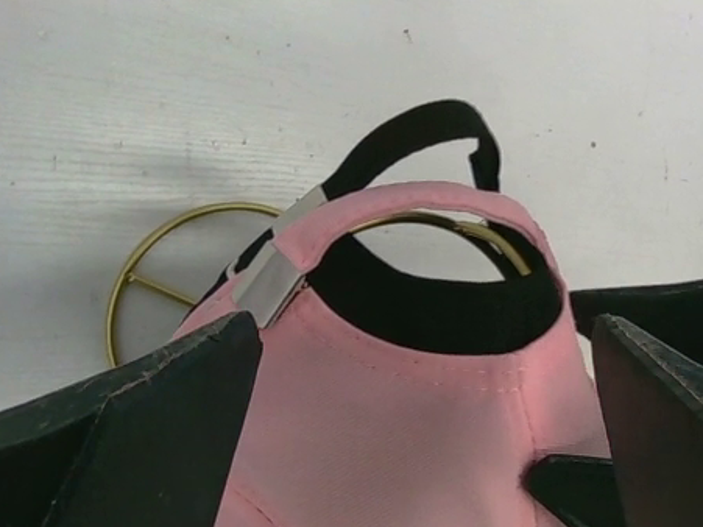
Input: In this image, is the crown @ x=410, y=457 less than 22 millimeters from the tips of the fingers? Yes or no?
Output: No.
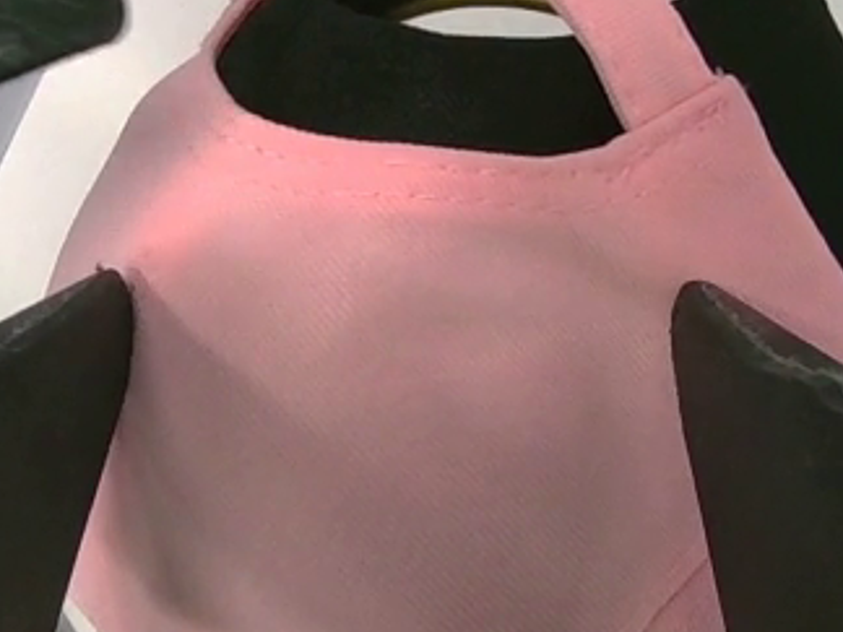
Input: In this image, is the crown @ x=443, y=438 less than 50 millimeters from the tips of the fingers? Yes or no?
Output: Yes.
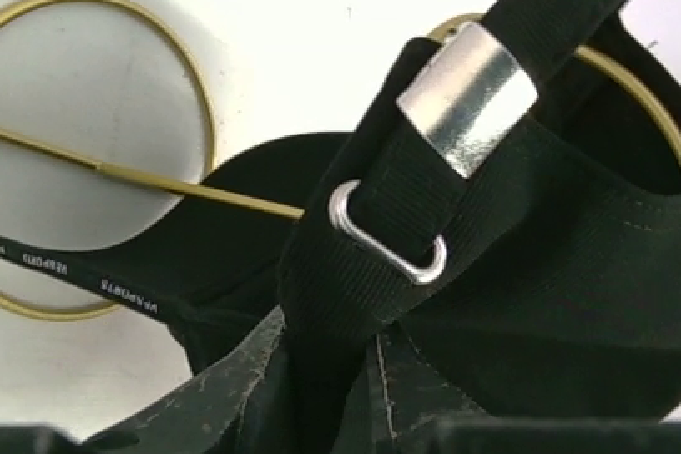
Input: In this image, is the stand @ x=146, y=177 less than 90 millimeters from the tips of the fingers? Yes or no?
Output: No.
